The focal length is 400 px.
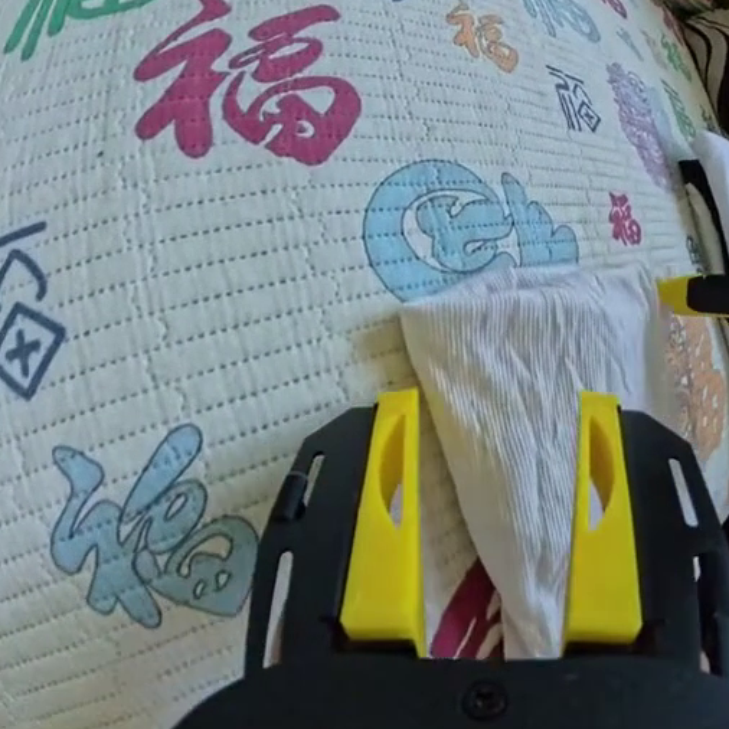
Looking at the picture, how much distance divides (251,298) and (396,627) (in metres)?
0.113

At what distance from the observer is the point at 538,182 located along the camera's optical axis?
0.200m

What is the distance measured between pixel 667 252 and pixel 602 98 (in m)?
0.141

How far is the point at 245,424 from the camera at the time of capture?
0.137 metres

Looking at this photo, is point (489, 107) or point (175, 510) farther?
point (489, 107)

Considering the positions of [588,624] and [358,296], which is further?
[358,296]

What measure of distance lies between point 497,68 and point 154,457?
0.261 meters

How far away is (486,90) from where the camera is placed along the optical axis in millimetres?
193

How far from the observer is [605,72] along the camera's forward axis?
0.835ft

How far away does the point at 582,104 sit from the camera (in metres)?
0.230

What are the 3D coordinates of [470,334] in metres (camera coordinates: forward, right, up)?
(0.154, 0.041, 0.012)

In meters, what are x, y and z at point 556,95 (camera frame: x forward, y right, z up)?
(0.219, 0.116, 0.187)

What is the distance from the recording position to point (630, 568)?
56mm

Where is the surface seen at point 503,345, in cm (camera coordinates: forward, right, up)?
(15.8, 5.6, 0.8)

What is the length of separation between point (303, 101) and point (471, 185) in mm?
87

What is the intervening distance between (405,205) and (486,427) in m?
0.099

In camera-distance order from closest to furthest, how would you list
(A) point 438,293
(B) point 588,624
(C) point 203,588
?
(B) point 588,624, (C) point 203,588, (A) point 438,293

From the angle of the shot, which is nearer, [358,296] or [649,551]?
[649,551]

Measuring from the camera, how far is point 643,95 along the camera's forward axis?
28.2 centimetres

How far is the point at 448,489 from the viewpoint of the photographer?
0.534 feet

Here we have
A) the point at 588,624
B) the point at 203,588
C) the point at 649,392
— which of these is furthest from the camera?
the point at 649,392

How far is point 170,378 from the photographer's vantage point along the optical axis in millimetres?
130

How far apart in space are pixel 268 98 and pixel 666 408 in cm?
30.0
